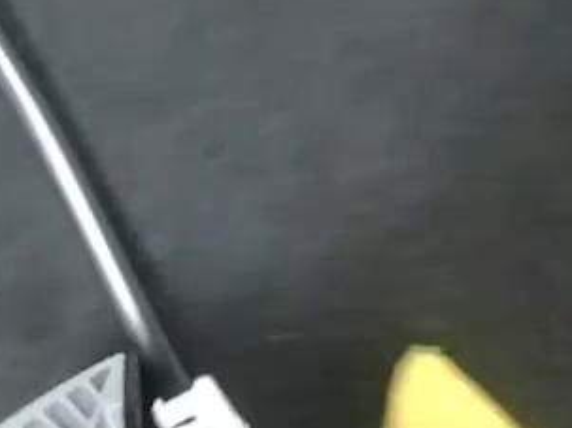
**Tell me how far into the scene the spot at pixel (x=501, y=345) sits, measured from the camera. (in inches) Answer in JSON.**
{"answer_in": 4}

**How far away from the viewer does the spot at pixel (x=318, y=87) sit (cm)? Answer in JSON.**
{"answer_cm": 9}

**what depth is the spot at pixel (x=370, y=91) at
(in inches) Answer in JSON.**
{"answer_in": 4}

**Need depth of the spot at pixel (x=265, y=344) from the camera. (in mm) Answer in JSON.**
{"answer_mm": 94}

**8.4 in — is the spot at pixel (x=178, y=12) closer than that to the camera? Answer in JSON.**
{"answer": true}

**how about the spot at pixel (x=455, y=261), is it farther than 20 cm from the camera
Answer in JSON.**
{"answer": false}

